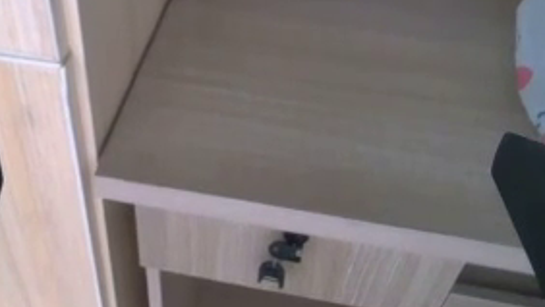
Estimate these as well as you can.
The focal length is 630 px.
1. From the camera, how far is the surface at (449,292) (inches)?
22.7
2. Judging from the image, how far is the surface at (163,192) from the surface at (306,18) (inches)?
10.6
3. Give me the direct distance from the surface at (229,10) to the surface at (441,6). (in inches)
8.9
